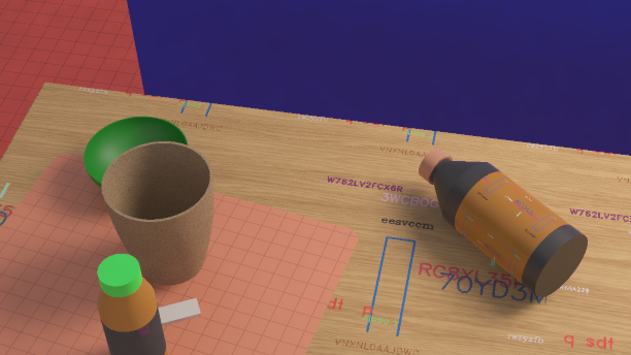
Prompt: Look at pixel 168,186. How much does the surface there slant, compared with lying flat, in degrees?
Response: 81

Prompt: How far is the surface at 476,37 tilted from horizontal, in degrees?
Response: 90

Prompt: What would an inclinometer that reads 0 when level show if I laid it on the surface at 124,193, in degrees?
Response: 83

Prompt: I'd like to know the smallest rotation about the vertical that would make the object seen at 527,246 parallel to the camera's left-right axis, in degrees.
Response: 51

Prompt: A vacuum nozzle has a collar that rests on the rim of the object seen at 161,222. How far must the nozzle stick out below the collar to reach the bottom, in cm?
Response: 10

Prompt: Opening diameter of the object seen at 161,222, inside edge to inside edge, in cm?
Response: 8

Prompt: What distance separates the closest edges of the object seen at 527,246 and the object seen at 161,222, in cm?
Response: 19

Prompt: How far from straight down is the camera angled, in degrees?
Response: 43

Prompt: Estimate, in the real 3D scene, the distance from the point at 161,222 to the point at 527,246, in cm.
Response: 29

